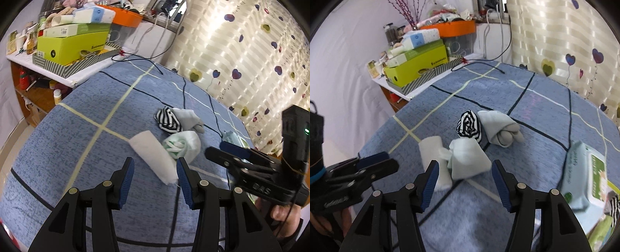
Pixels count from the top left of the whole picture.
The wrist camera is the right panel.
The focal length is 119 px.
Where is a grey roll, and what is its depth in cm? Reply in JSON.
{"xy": [500, 129], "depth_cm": 19.4}
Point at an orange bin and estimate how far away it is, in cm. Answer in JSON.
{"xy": [453, 29], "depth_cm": 38.6}
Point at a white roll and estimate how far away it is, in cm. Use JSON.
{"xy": [434, 155], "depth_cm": 20.0}
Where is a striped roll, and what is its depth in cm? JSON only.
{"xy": [469, 125], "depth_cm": 22.2}
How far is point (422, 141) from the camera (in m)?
0.225
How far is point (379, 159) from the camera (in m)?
0.147
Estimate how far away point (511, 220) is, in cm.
13.4
